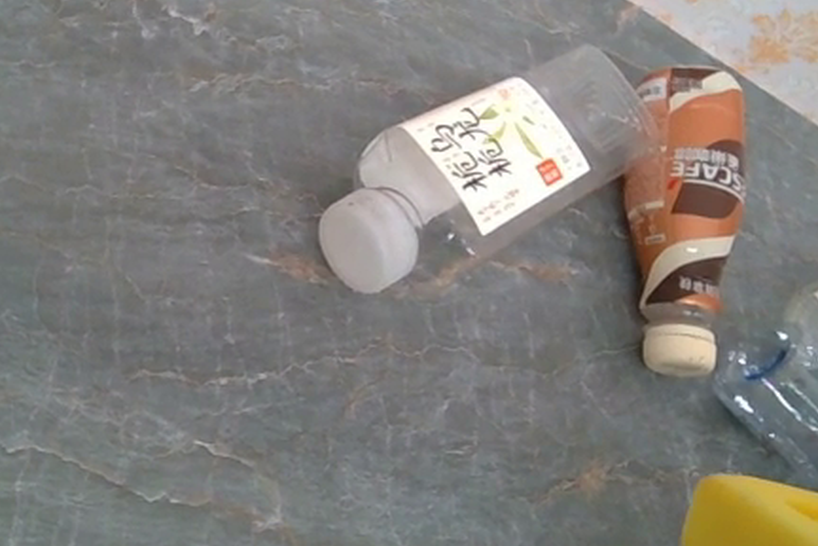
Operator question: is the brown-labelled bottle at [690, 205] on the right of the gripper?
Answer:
yes
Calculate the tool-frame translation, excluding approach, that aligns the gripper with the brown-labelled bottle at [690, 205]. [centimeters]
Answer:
right 18.8 centimeters; down 7.7 centimeters
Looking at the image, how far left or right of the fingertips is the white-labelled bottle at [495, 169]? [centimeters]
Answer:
right 7.6 centimeters
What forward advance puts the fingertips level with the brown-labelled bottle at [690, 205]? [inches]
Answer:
10.9 inches
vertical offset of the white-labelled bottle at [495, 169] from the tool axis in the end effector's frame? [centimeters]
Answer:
down 4.1 centimeters
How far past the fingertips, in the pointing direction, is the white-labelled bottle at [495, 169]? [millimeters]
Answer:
229 millimeters
